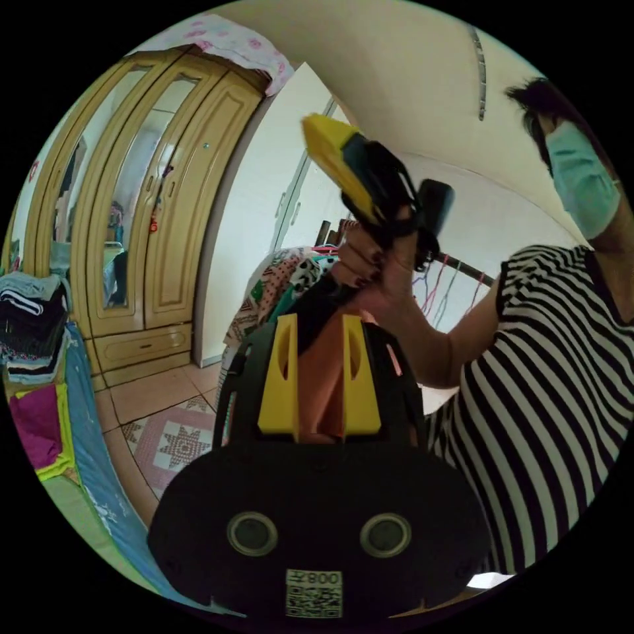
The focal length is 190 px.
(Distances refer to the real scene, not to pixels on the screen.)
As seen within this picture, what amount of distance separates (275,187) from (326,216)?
779 mm

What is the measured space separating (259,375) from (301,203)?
1737 mm

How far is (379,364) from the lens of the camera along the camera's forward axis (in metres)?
0.09

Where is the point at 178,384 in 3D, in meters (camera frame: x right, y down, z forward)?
(-1.095, 0.483, 1.113)

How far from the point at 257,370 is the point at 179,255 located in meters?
1.28

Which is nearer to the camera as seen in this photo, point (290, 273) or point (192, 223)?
point (290, 273)

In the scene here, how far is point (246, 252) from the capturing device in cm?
125.5

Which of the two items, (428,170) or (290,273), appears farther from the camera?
(428,170)

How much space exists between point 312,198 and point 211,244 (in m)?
1.03

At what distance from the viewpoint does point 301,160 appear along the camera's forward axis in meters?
1.17

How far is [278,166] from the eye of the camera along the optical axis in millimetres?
1054

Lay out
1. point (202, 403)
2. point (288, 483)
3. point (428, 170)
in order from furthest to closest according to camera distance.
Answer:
point (428, 170) > point (202, 403) > point (288, 483)

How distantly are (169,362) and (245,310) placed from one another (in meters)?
1.28

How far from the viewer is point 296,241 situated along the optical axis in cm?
164.8

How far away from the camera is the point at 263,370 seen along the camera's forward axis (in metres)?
0.08

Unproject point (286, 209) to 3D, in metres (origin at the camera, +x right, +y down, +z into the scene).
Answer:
(-0.288, -0.924, 1.348)

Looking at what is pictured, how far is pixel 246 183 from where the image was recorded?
950mm

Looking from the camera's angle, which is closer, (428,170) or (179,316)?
(179,316)

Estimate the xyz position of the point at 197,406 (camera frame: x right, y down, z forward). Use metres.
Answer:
(-0.870, 0.595, 1.043)

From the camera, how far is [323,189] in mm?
1560

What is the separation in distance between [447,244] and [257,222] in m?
2.33

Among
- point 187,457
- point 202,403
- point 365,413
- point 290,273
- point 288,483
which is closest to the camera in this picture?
point 288,483

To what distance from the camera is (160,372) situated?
111.0cm
